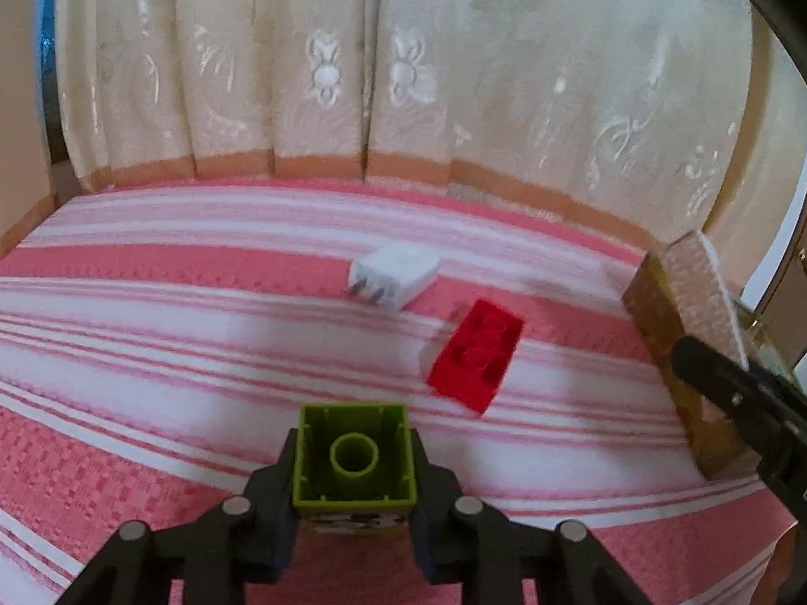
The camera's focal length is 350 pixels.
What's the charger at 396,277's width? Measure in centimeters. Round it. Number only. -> 5
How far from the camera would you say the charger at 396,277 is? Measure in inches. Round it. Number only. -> 7
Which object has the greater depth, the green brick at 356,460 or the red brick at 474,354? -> red brick
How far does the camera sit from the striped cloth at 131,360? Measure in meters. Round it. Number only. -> 0.16
